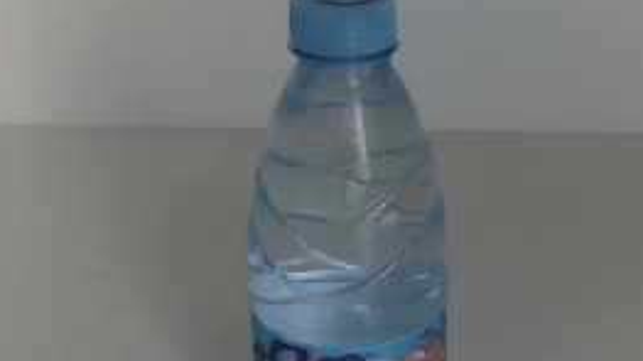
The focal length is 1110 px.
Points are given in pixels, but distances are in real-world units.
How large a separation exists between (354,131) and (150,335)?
7.03 inches

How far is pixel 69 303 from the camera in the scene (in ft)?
1.638

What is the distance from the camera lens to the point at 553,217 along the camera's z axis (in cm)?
55.6

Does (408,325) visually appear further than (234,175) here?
No

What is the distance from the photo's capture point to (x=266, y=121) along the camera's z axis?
673 mm

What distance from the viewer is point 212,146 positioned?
25.55 inches

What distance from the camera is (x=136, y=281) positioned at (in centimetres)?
51.5

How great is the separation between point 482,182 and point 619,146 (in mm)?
97

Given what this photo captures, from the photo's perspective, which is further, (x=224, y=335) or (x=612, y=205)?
(x=612, y=205)

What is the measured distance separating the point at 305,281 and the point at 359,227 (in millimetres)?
24

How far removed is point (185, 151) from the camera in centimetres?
64.3

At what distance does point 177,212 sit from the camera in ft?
1.883

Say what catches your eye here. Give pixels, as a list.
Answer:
- water bottle (352, 246)

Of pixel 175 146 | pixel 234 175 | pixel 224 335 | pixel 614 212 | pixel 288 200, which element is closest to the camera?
pixel 288 200

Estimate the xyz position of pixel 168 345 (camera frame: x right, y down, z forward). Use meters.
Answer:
(-0.062, 0.067, 0.467)

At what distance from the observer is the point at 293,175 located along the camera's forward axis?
338 millimetres

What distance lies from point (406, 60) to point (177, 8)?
133 millimetres

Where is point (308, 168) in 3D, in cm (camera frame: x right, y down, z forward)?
(-0.4, -0.4, 33.6)
